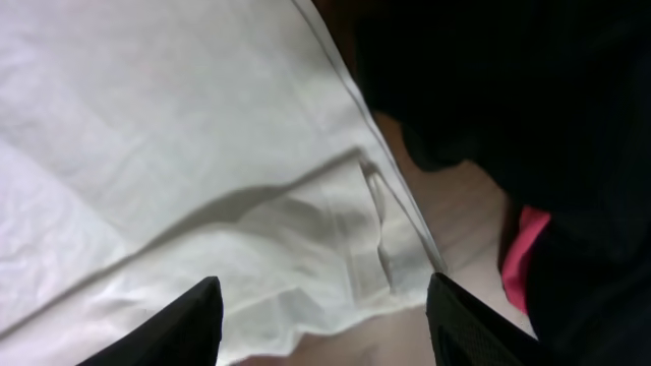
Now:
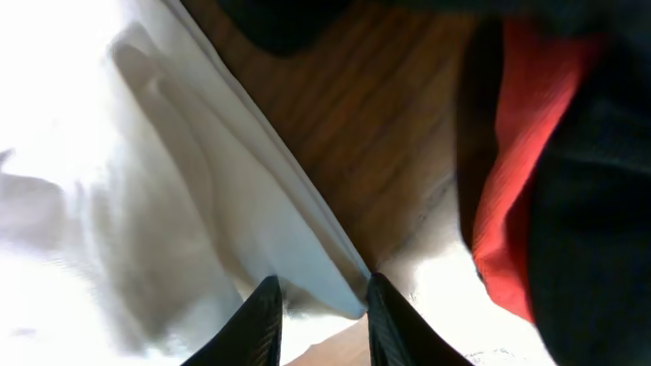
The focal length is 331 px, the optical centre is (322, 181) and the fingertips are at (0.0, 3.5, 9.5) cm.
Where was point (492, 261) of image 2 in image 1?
[510, 281]
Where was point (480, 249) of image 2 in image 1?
[505, 274]
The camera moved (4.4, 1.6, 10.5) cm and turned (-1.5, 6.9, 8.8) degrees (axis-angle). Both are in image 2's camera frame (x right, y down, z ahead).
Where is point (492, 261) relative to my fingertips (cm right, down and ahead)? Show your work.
Match in image 1: (510, 281)
Lens distortion: small, but the point shifts too little to triangulate reliably
Depth by eye ≈ 8.4 cm
Right of the camera = (x − centre x) × depth ÷ focal length = (492 − 322) × 8.4 ÷ 331 = 4.3 cm
Down from the camera = (y − centre y) × depth ÷ focal length = (261 − 181) × 8.4 ÷ 331 = 2.0 cm
Offset = (right, down, depth) − fingertips = (4.3, 2.0, 8.4) − (0.0, 3.5, 9.5) = (4.3, -1.5, -1.1) cm
Between the fingers? maybe
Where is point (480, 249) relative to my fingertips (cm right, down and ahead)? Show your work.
Match in image 1: (505, 274)
Lens distortion: small, but the point shifts too little to triangulate reliably
Depth by eye ≈ 8.4 cm
Right of the camera = (x − centre x) × depth ÷ focal length = (480 − 322) × 8.4 ÷ 331 = 4.0 cm
Down from the camera = (y − centre y) × depth ÷ focal length = (249 − 181) × 8.4 ÷ 331 = 1.7 cm
Offset = (right, down, depth) − fingertips = (4.0, 1.7, 8.4) − (0.0, 3.5, 9.5) = (4.0, -1.8, -1.1) cm
Between the fingers? no
